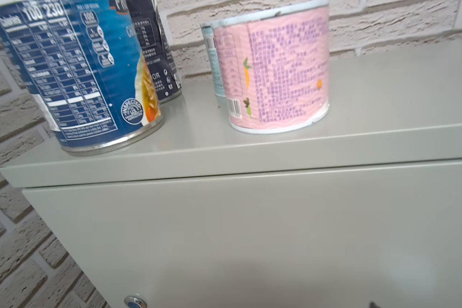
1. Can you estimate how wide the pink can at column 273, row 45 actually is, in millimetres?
68
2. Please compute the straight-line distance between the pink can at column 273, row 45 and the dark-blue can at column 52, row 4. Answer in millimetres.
127
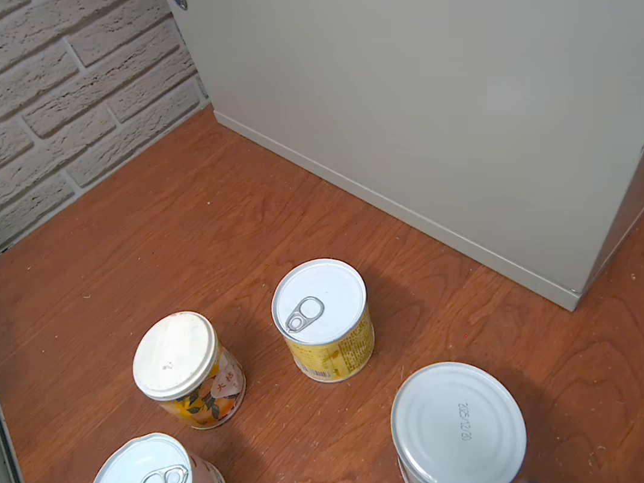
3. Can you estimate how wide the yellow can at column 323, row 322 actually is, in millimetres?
69
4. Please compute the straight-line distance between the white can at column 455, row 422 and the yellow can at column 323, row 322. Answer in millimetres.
111
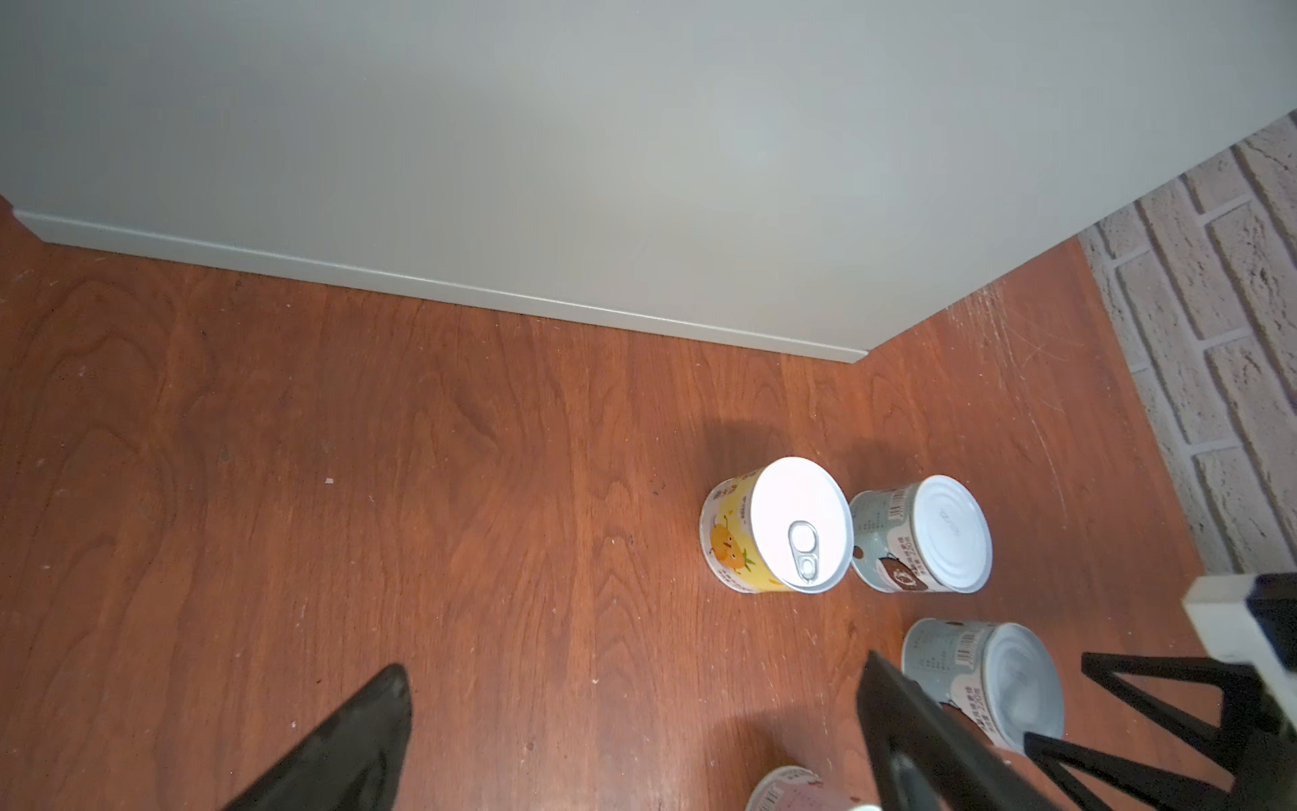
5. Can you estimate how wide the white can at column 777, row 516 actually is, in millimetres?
95
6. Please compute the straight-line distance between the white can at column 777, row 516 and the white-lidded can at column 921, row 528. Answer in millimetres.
115
